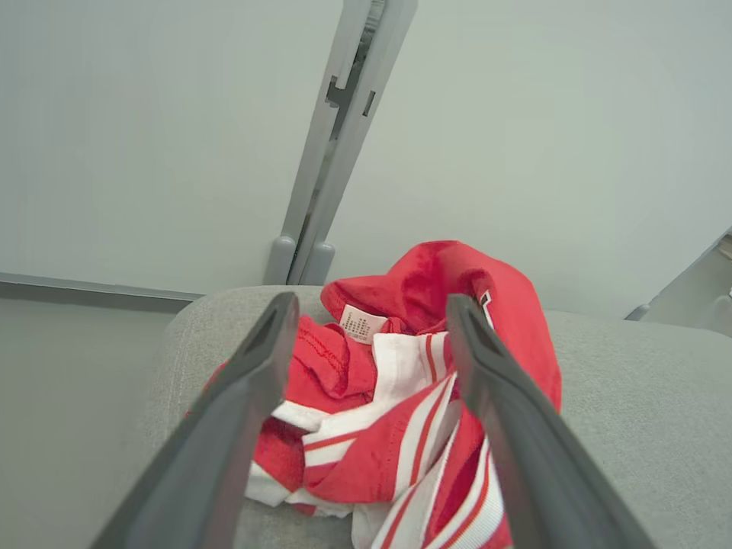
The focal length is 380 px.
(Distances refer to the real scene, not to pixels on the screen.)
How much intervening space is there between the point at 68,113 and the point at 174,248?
0.23 metres

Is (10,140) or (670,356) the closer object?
(10,140)

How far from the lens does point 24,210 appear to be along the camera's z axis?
0.50 m

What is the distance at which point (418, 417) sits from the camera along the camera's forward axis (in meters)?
0.19

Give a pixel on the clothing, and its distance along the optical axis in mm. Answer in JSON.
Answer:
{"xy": [390, 381], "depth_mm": 214}

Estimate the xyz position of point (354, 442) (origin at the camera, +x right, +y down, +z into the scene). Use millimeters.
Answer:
(-6, 87, 191)

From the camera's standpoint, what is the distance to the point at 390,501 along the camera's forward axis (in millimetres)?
186

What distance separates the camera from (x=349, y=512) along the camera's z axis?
21.9 centimetres

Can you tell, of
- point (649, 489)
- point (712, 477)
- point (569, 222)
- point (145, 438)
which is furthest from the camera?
point (569, 222)

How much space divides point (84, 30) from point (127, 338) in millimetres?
467

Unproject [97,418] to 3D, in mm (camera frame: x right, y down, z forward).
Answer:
(-393, 212, 527)

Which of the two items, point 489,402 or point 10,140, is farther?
point 10,140

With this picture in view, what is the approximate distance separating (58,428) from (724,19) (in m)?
1.14

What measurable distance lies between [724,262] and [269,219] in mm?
3652

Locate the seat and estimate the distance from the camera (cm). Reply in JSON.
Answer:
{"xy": [671, 396], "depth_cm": 44.8}

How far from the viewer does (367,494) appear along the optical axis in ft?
0.60

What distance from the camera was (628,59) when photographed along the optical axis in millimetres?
547

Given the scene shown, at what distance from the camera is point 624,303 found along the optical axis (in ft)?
3.21

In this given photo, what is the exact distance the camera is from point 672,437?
386 mm
